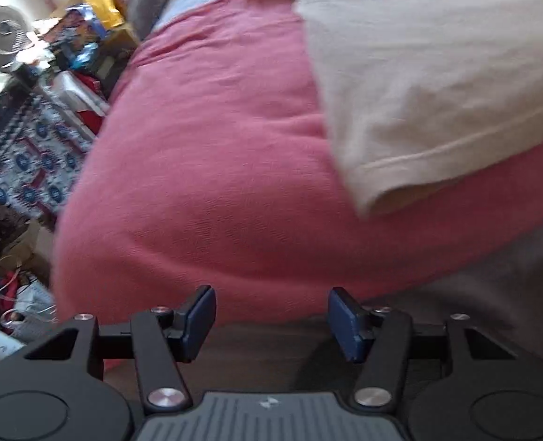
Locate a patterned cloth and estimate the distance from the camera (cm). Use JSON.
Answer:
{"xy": [12, 170], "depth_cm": 98.9}

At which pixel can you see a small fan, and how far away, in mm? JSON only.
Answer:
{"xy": [0, 43], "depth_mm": 909}

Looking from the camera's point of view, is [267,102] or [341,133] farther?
[267,102]

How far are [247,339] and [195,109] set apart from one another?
0.18m

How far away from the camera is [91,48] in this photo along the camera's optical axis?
1541 mm

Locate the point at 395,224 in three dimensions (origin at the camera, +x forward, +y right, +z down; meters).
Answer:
(0.143, 0.053, 0.002)

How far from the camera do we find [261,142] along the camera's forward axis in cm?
19.2

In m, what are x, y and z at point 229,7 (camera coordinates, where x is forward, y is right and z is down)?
(0.482, -0.067, -0.339)

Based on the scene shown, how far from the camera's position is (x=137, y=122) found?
0.942 feet

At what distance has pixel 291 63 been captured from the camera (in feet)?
0.81

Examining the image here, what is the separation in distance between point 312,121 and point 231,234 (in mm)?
79

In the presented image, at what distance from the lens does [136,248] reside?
0.18 meters

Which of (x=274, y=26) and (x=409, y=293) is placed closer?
(x=409, y=293)

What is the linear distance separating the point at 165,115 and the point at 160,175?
0.09 metres

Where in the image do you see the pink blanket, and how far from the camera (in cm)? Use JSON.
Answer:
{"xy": [195, 151], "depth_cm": 21.2}

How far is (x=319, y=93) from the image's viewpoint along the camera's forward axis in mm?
204

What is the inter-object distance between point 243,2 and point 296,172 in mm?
439

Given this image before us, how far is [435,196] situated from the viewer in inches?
5.50

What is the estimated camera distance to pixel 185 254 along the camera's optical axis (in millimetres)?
169

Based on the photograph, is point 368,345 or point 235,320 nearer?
point 368,345
